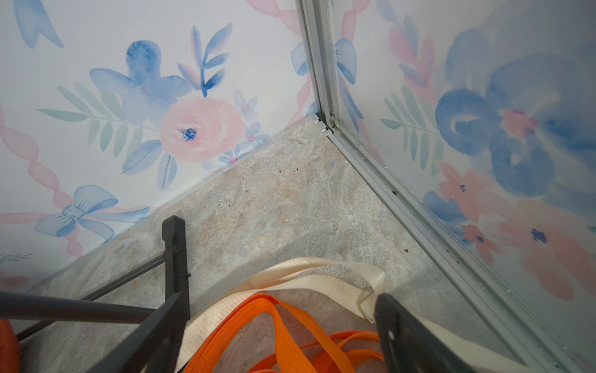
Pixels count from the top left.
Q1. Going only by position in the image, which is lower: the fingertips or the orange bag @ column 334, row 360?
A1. the orange bag @ column 334, row 360

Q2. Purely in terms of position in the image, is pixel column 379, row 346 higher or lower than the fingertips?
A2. lower

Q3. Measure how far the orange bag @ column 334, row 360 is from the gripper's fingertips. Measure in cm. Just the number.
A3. 13.8

